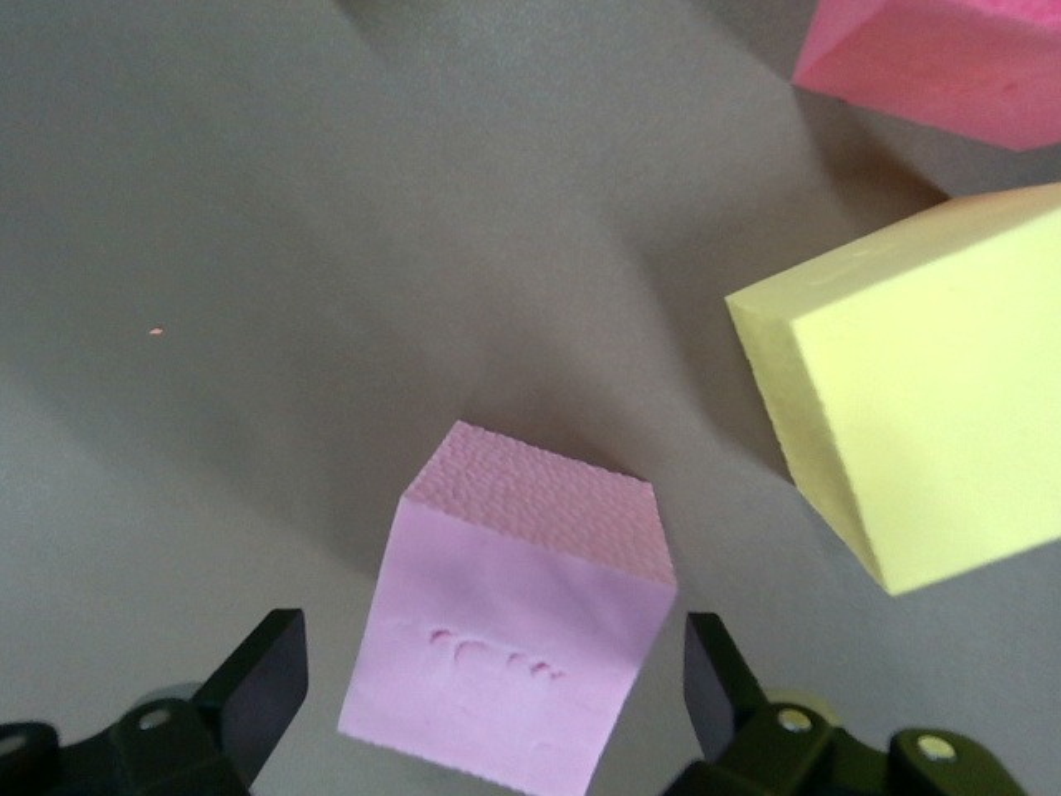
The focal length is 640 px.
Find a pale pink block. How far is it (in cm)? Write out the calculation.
Pixel: (521, 604)
Edge pixels: (382, 571), (644, 656)
Size in the image = sqrt((644 - 382)^2 + (656 - 571)^2) = 275 px
True size: about 5.8 cm
Depth = focal length * true size / size in the image = 640 * 5.8 / 275 = 13.5 cm
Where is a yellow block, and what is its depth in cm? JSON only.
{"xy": [904, 349], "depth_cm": 11.4}
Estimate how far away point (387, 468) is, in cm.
19.4
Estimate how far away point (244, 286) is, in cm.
18.4
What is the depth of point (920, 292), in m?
0.112
